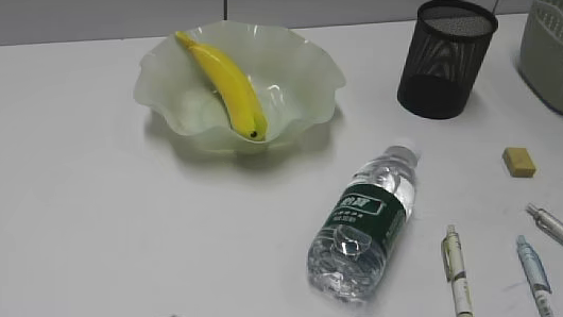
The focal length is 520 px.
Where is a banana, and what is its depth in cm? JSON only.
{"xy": [227, 86], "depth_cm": 54.3}
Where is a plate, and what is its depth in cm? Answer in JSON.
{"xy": [312, 76], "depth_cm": 57.3}
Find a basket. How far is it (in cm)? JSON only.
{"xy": [562, 44], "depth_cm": 55.7}
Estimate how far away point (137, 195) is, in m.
0.483
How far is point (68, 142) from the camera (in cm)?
53.1
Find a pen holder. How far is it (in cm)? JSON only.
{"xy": [445, 60], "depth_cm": 53.7}
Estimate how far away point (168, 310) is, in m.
0.400
